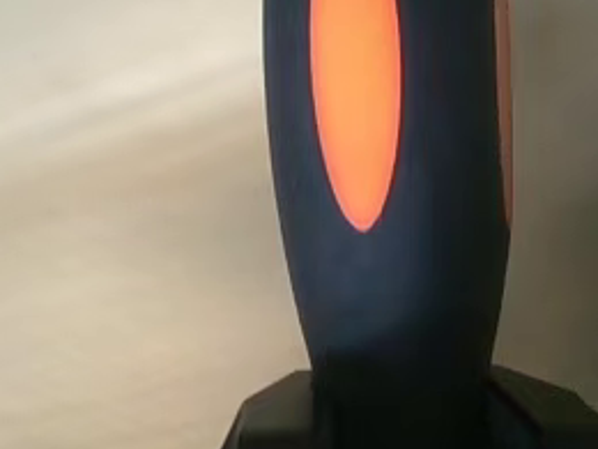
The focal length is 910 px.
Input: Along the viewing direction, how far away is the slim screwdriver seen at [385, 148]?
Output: 8.3 cm
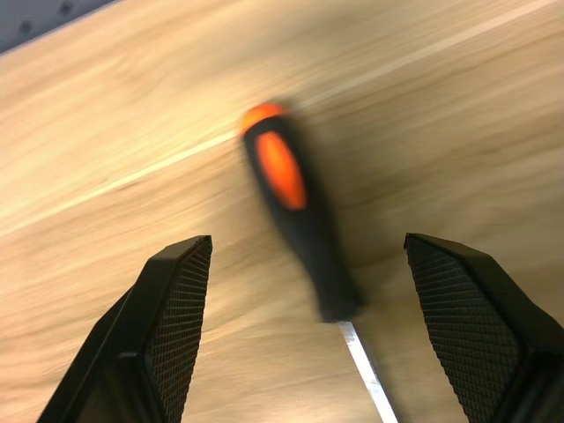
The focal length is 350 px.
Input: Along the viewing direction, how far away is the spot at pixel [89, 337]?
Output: 6.3 cm
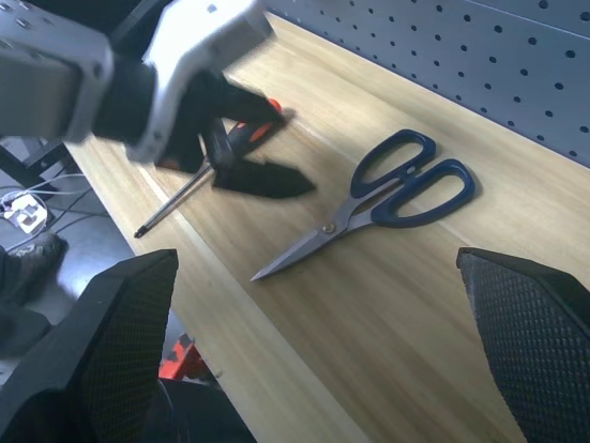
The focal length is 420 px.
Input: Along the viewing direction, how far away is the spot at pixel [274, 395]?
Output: 27.4 cm
